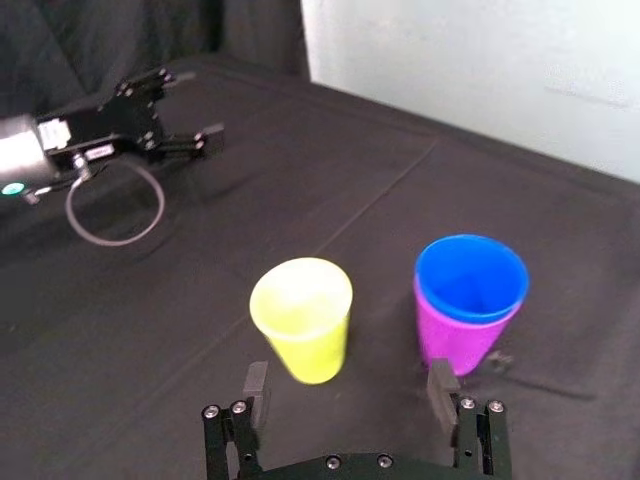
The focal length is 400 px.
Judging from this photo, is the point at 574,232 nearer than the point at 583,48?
Yes

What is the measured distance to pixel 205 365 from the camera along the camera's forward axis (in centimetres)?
31.7

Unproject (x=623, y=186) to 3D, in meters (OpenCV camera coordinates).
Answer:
(0.317, -0.063, 0.412)

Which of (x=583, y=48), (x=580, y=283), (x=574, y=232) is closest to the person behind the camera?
(x=580, y=283)

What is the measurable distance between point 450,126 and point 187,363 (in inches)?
16.98

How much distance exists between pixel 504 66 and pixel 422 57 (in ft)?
0.556

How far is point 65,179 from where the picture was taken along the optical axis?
1.204 feet

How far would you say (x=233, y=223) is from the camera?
1.421 feet

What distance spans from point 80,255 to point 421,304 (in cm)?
36.8

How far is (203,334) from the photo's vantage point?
1.108 feet

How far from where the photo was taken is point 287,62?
864 mm

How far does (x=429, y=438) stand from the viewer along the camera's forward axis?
0.262 m

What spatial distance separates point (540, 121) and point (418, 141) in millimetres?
344

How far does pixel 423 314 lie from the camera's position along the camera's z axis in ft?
0.832

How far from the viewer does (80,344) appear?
1.120 feet

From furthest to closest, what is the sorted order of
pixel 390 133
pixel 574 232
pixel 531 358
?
pixel 390 133
pixel 574 232
pixel 531 358

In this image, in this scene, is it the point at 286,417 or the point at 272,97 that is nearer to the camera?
the point at 286,417

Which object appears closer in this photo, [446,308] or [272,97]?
[446,308]

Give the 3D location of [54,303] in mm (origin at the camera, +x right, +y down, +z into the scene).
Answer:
(-260, 55, 377)

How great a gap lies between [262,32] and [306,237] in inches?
25.30

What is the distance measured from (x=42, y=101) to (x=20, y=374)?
1.849 feet

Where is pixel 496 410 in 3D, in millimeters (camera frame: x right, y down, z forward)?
(65, 62, 147)

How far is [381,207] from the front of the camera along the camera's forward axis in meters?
0.429
